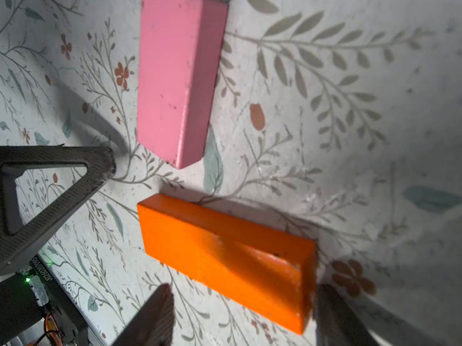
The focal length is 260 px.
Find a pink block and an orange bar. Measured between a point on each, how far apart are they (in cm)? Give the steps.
Pink block: pixel (182, 21), depth ≈ 8.6 cm
Orange bar: pixel (252, 262), depth ≈ 9.6 cm
Offset across the image ≈ 8.1 cm
Depth offset = 9.6 − 8.6 = 1.0 cm
Straight-line distance = √(offset across the image² + depth offset²) = √(8.1² + 1.0²) = 8.2 cm
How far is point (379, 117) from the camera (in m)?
0.07
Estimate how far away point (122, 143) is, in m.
0.15
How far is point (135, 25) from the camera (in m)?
0.12
